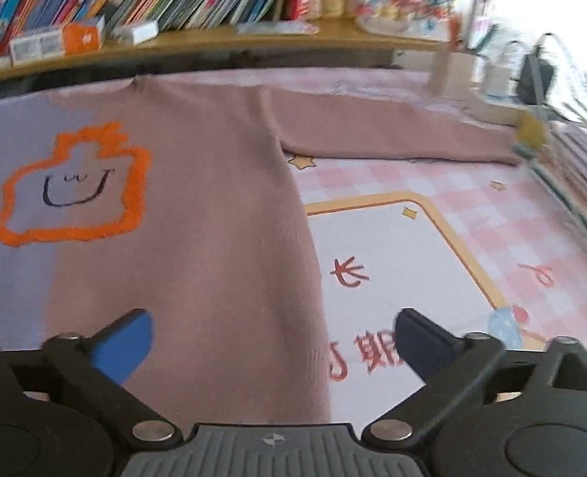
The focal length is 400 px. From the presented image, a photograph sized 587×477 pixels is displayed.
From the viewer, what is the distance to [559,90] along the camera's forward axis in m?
0.45

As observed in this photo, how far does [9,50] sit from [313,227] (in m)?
0.54

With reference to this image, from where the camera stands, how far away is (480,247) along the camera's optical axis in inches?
12.09

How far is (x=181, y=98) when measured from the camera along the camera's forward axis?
43.3 centimetres

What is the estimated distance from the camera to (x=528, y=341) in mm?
241

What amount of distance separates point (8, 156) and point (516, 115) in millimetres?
620

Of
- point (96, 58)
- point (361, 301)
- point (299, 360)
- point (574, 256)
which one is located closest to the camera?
point (299, 360)

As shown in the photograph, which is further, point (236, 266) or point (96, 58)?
point (96, 58)

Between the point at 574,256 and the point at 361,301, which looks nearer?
the point at 361,301

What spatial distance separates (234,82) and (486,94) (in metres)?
0.34

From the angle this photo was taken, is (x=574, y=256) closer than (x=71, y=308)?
No

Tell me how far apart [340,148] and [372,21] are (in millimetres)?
358

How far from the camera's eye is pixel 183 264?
0.852ft

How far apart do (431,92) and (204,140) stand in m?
0.35

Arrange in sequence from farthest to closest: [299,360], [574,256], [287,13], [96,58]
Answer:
1. [287,13]
2. [96,58]
3. [574,256]
4. [299,360]

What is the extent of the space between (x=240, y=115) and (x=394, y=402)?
1.061ft

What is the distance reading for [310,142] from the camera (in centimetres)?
38.9

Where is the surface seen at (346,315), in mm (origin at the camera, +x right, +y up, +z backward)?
(34, -49, -251)

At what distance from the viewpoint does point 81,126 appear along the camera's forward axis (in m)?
0.38

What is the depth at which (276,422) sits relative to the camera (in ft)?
0.62

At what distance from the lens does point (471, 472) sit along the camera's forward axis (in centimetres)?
4.6

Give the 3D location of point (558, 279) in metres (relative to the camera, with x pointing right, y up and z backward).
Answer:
(0.221, -0.037, -0.284)

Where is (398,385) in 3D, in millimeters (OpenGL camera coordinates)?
(61, -85, -217)
